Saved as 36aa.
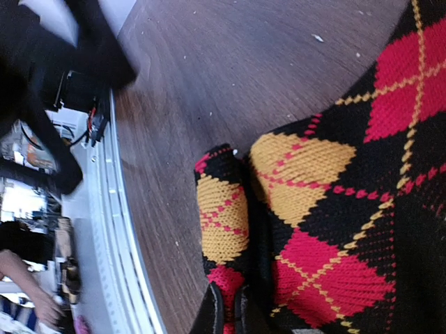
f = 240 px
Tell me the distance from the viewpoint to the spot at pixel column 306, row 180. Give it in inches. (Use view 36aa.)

about 2.8 inches

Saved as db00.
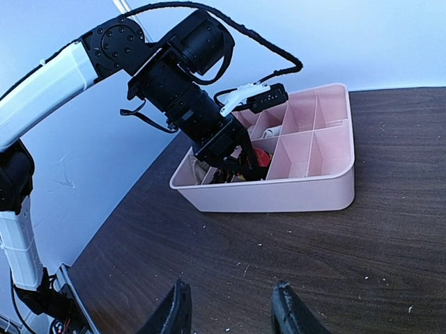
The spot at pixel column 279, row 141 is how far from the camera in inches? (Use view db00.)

about 15.0 inches

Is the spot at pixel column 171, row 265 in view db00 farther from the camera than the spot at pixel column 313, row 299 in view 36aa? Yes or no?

yes

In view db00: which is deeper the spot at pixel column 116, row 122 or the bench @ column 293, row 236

the spot at pixel column 116, row 122

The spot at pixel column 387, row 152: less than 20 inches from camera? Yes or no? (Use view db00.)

yes

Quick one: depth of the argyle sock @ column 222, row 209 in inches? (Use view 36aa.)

about 3.3 inches

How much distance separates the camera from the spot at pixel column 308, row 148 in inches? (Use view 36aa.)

about 2.8 inches

